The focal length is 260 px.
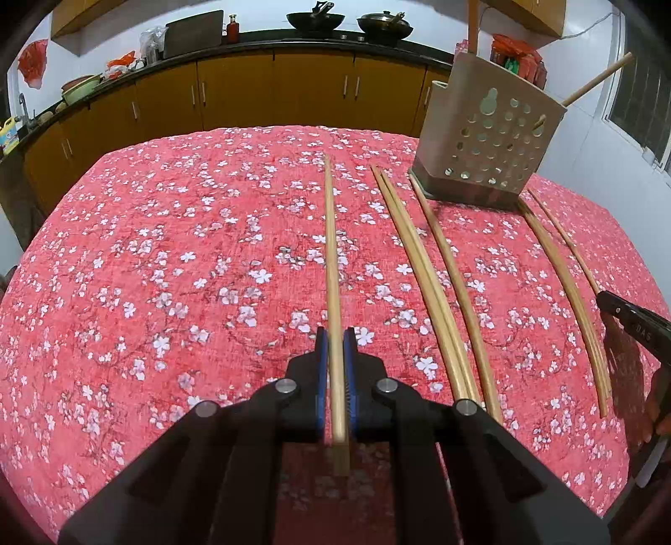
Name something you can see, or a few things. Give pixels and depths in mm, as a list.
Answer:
- beige perforated utensil holder (491, 134): 171 mm
- long bamboo chopstick (330, 252): 160 mm
- red floral tablecloth (168, 273): 146 mm

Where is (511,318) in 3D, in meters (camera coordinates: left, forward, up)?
(-0.125, 0.149, -0.032)

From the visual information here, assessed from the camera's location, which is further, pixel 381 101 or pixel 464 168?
pixel 381 101

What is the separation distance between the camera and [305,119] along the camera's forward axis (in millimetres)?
1154

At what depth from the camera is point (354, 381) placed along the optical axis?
8.2 cm

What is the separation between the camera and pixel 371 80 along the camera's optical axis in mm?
1009

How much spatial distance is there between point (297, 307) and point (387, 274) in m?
0.061

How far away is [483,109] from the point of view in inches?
5.99

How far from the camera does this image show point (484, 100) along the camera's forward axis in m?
0.145

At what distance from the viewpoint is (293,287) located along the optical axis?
15.0 centimetres

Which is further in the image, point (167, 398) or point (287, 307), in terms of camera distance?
point (287, 307)

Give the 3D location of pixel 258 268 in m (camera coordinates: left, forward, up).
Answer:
(0.047, 0.156, 0.003)

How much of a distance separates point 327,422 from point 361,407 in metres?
0.044

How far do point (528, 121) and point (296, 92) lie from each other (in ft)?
3.956

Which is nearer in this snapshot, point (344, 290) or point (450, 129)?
point (344, 290)

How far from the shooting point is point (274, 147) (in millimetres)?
264

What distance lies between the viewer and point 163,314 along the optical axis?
12.7 cm

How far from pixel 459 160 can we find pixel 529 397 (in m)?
0.199
